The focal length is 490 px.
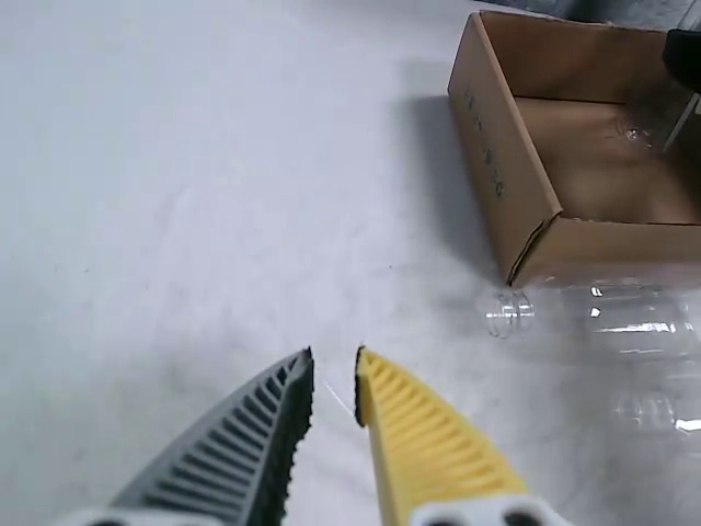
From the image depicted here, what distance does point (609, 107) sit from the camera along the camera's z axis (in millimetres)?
321

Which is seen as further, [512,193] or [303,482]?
[512,193]

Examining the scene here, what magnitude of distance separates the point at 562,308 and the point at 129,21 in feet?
0.989

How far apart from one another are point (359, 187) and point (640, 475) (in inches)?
6.69

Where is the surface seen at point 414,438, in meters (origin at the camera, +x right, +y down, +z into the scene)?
(0.012, 0.034, 0.096)

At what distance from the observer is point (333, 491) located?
0.561 feet

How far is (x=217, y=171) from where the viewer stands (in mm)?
246

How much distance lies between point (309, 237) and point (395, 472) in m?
0.155

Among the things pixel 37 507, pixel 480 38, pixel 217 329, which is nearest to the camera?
pixel 37 507

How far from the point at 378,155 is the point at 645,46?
0.566 feet

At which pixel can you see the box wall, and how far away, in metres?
(515, 186), 0.230 metres

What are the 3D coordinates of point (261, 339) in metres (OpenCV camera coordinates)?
(-0.036, 0.030, 0.199)

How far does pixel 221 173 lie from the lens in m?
0.246

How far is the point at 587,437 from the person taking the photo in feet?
0.613

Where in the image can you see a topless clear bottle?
(613, 318)

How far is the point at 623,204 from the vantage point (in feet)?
0.894

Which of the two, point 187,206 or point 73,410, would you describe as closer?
point 73,410

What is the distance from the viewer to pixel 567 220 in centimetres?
19.1

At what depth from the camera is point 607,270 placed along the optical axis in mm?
227
